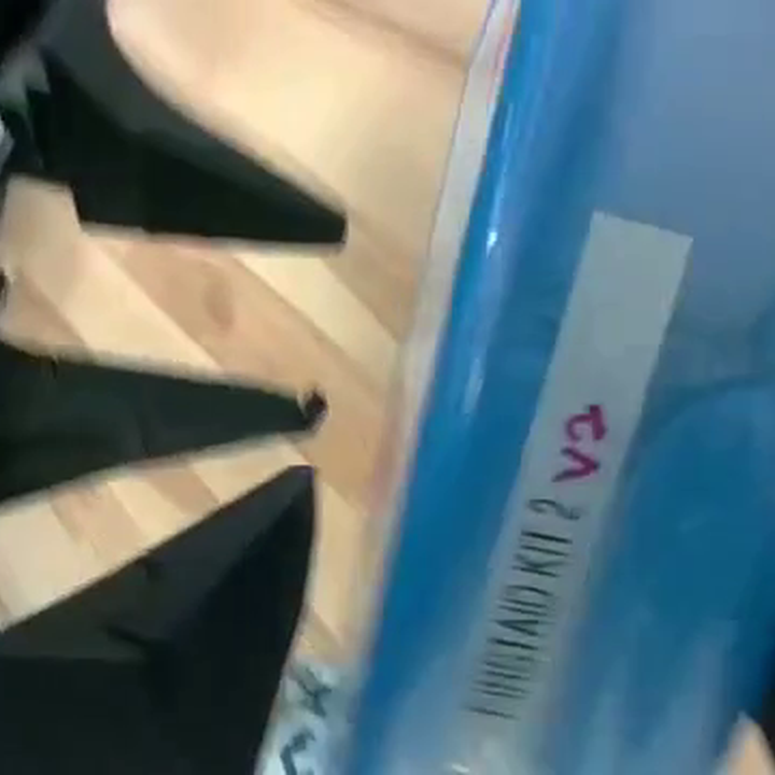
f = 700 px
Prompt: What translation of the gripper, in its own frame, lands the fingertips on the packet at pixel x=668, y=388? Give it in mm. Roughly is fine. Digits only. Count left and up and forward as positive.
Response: -11, +32, -32

